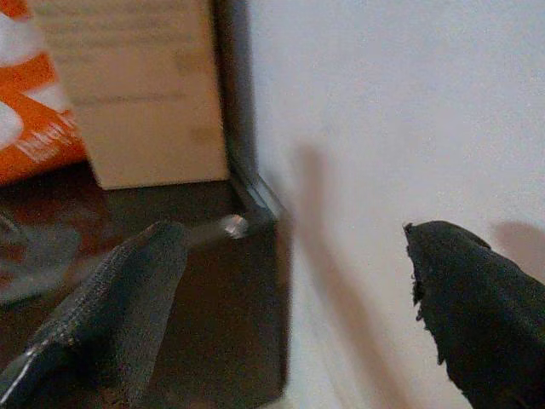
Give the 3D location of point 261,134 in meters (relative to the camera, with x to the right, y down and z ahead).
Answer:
(-0.015, -0.085, 0.444)

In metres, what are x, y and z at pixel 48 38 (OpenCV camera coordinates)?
(-0.220, -0.159, 0.339)

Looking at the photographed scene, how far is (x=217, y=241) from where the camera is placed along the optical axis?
38.5 cm

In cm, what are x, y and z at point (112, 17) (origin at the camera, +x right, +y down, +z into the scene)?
(-15.3, -17.6, 33.1)

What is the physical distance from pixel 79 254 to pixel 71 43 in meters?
0.216

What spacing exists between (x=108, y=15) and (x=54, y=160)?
0.776ft

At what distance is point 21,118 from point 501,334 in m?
0.517

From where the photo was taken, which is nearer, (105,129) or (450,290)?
(450,290)

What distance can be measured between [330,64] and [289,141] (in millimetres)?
124

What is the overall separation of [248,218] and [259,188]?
0.215 feet

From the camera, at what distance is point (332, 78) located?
0.840 feet

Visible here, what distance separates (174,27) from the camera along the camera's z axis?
1.124 ft

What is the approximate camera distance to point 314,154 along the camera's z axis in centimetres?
32.0

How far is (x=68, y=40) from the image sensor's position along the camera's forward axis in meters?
0.341

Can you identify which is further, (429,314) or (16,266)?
(16,266)

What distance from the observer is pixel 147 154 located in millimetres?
428

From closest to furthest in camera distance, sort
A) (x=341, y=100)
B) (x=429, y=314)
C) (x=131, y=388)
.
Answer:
(x=131, y=388) → (x=429, y=314) → (x=341, y=100)

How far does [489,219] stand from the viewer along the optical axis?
0.154 meters

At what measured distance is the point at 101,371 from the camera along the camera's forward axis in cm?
5.8

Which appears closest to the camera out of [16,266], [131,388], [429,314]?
[131,388]

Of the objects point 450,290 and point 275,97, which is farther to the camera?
point 275,97

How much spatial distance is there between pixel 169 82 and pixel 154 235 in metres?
0.331

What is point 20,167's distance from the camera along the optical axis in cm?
45.4
